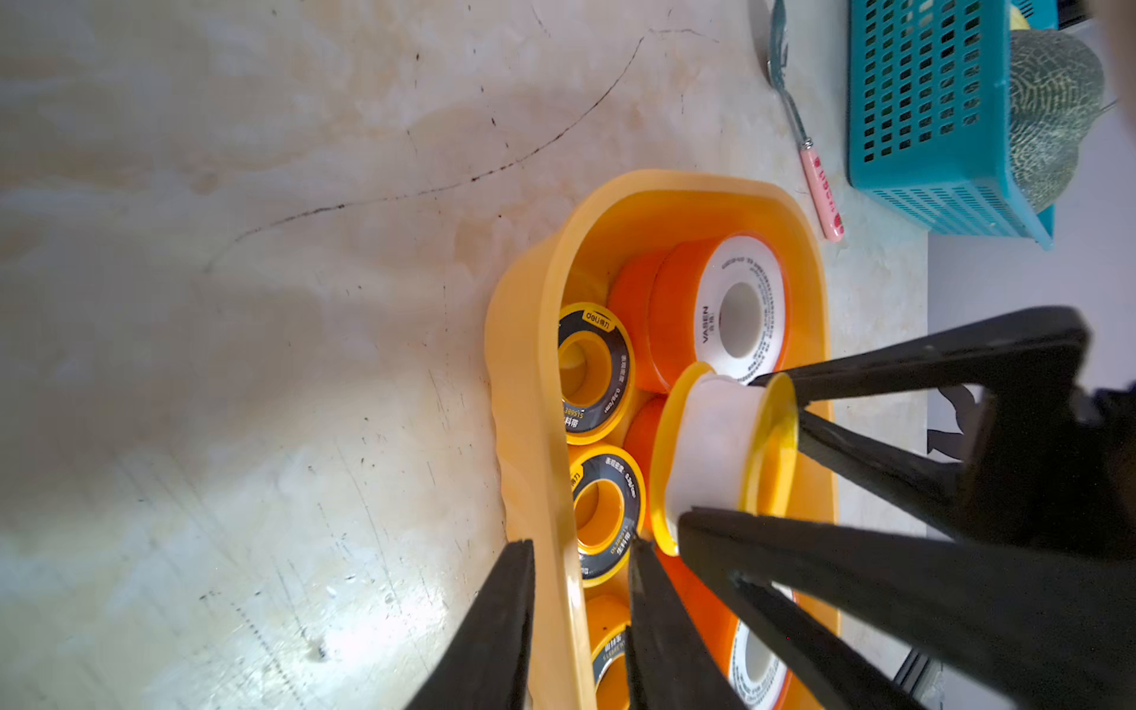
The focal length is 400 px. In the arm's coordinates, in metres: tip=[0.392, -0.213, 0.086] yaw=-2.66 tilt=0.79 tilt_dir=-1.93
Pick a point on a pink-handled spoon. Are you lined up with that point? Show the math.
Pink-handled spoon: pixel (817, 184)
Where the gripper would land if lowered straight down: (559, 558)
Offset right in the image ≈ 0.281 m
Offset up in the image ≈ 0.169 m
Image right, in the arm's axes = (cos(yaw), sin(yaw)) = (cos(-2.66), sin(-2.66)) = (-0.886, -0.463)
Image up, in the arm's axes = (-sin(yaw), cos(yaw)) = (0.463, -0.886)
Move = offset right × image right + offset up × image up = 0.281 × (-0.886, -0.463) + 0.169 × (0.463, -0.886) = (-0.171, -0.280) m
New position = tip + move = (0.392, -0.213) + (-0.171, -0.280) = (0.221, -0.493) m
Length of the move = √((-0.171)² + (-0.280)²) = 0.328 m
Lined up (within 0.02 m)? 0.328 ≥ 0.02, so no
